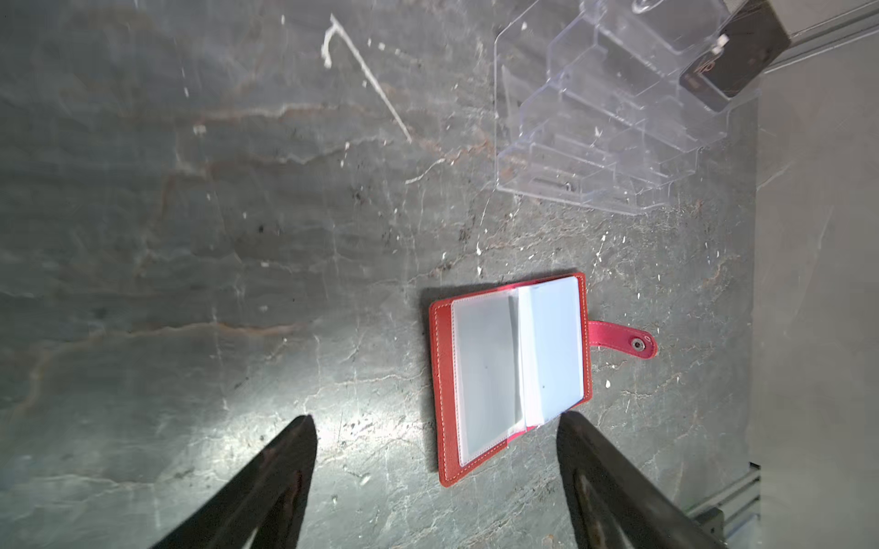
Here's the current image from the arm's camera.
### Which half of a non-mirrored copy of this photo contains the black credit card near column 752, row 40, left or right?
right

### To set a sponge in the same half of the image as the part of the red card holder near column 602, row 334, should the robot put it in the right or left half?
right

